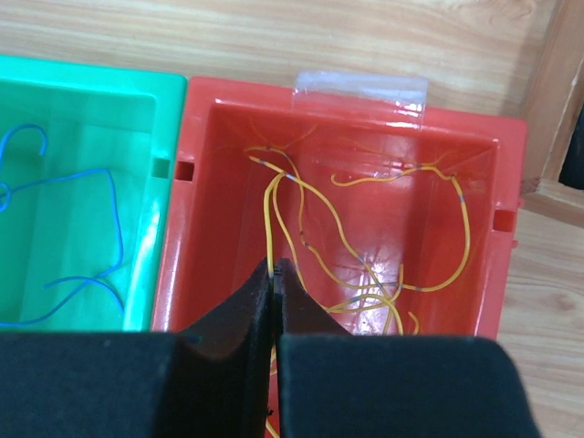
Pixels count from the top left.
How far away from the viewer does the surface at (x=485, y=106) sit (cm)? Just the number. 20.6
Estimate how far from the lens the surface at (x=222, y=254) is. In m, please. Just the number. 0.174
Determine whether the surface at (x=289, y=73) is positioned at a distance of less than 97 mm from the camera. no
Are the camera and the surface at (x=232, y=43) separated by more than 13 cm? yes
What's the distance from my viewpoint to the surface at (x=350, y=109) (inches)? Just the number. 5.3
